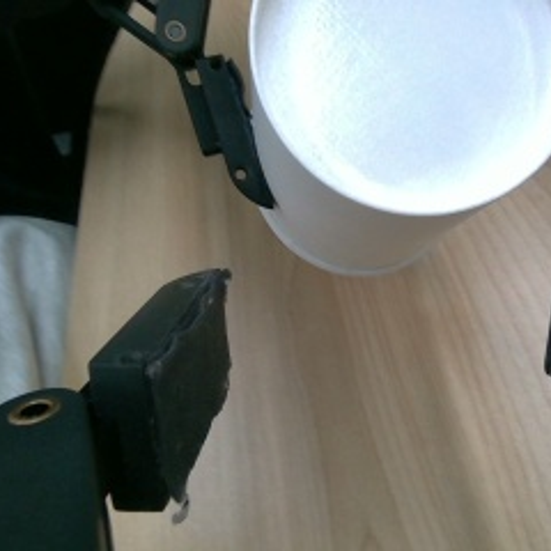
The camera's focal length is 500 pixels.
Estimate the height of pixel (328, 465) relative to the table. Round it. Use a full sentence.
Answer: Relative to the table, the height of pixel (328, 465) is 0 in.
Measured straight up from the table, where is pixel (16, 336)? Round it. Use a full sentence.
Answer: Pixel (16, 336) is 1 in above the table.
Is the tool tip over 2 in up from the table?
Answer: yes
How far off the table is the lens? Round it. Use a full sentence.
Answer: The camera is 7 in above the table.
